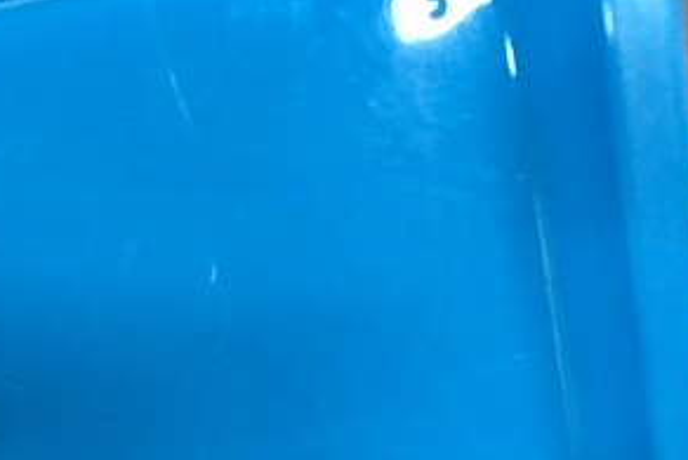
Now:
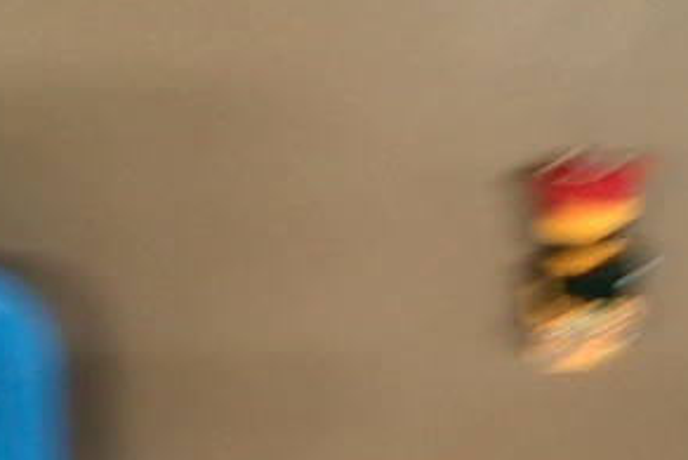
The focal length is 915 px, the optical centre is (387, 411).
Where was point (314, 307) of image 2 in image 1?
out of view
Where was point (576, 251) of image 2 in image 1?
out of view
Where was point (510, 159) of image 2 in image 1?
out of view
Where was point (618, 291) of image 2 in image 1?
out of view
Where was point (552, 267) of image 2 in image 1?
out of view
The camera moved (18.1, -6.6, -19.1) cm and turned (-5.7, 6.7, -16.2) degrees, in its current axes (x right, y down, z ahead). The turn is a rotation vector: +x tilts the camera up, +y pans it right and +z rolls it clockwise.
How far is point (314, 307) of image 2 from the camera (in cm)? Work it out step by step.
Match in image 1: out of view, so can't triangulate
Estimated depth ~ 37.4 cm
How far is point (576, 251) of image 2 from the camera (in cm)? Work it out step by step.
Match in image 1: out of view, so can't triangulate
Estimated depth ~ 34.8 cm
